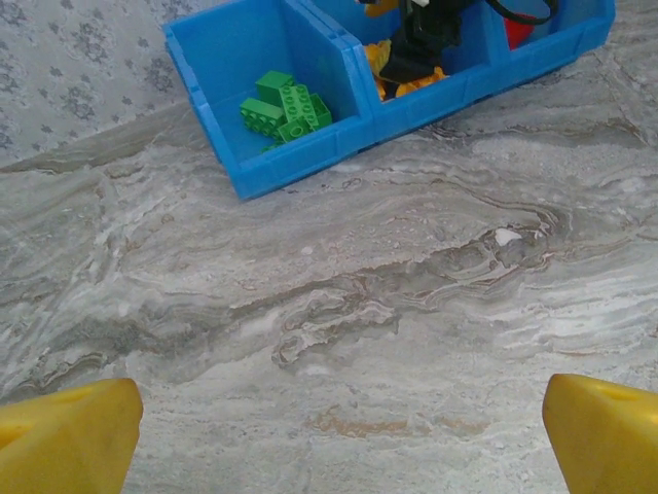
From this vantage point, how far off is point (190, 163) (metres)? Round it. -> Approximately 0.49 metres.
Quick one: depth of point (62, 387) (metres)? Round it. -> About 0.33 metres from the camera.
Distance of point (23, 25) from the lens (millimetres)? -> Point (23, 25) sits about 473 millimetres away.
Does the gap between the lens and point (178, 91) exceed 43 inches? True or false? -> false
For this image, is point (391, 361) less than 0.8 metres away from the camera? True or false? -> true
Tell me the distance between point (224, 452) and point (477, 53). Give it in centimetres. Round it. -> approx 44 centimetres
